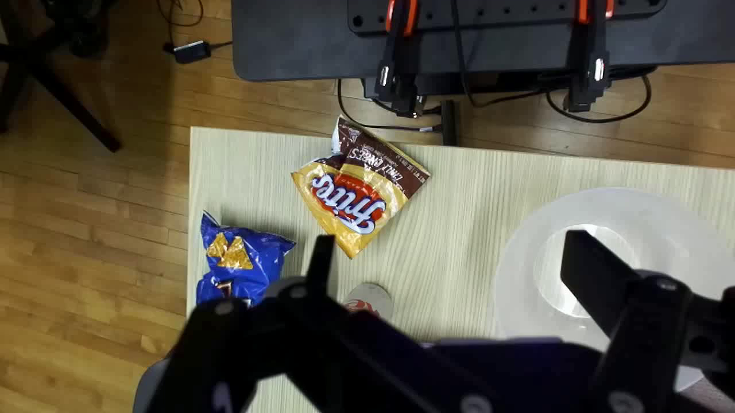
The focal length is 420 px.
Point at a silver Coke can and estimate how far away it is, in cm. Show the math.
Location: (371, 299)
Edges: (349, 293), (393, 305)
Span in the image = sqrt((393 - 349)^2 + (305 - 293)^2) = 46 px
Real span: about 5.6 cm
Distance from the camera = focal length * real span / span in the image = 420 * 5.6 / 46 = 51.1 cm
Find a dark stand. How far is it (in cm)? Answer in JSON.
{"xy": [298, 39], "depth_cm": 47.8}
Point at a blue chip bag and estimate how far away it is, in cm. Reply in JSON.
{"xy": [240, 257], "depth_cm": 50.3}
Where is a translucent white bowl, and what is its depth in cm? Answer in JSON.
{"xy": [517, 281], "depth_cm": 44.3}
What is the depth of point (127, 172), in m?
1.449
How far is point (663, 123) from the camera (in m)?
1.026
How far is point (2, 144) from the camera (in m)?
1.566
